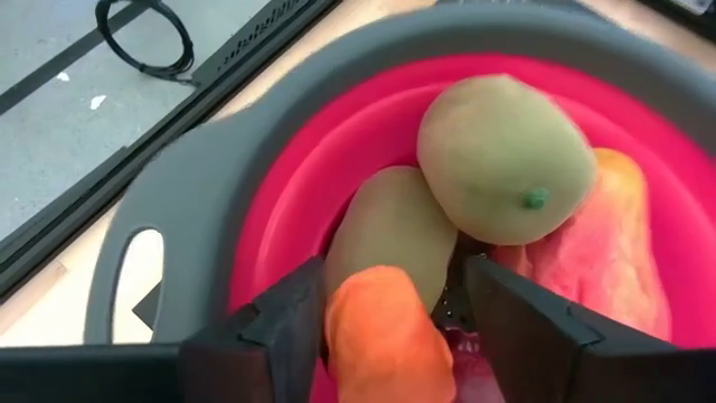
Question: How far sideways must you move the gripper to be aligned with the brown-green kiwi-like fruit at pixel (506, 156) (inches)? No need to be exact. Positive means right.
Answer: 1

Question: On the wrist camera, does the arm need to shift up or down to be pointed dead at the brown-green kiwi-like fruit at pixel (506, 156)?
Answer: up

